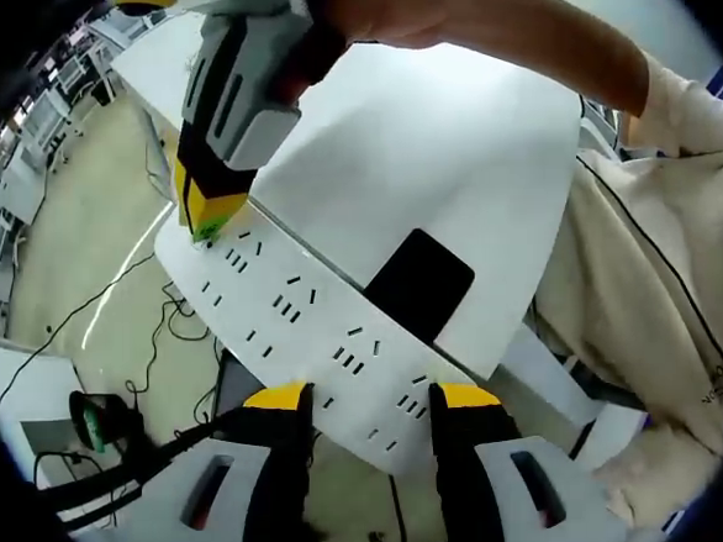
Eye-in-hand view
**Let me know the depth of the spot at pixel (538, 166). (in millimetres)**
I'd estimate 185mm.

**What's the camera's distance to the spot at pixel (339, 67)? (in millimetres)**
It's roughly 206mm from the lens.

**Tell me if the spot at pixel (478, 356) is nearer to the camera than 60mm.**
No.

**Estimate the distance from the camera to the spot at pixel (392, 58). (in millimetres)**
Estimated at 217mm.

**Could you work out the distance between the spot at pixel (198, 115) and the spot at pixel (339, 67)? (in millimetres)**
It's about 192mm.

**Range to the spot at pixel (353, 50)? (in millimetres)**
I'd say 219mm.

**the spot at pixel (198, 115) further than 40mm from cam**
Yes.

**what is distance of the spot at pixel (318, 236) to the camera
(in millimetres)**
155mm.

